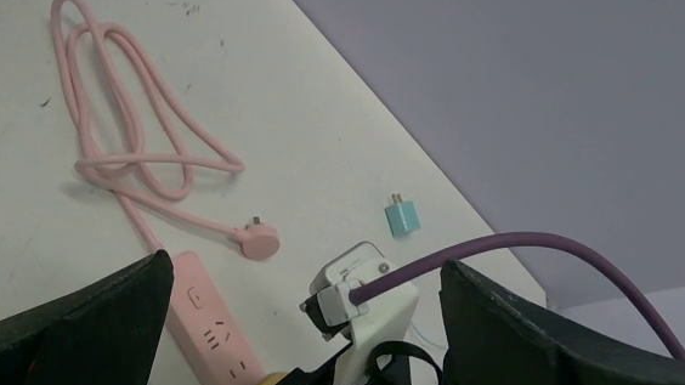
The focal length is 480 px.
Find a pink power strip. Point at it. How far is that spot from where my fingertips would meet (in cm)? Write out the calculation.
Where the fingertips would meet: pixel (304, 268), depth ≈ 14.9 cm
Pink power strip: pixel (210, 339), depth ≈ 39.2 cm
Ahead = object depth − fingertip depth = 39.2 − 14.9 = 24.3 cm
Right of the fingertips ≈ -8.8 cm
Down from the fingertips ≈ 8.8 cm
Total distance = √(ahead² + right² + down²) = √(24.3² + (-8.8)² + 8.8²) = 27.3 cm
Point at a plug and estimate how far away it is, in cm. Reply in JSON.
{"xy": [402, 214], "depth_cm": 65.3}
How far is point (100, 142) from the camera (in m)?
0.406
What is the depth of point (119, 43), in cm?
44.7
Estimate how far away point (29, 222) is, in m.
0.349
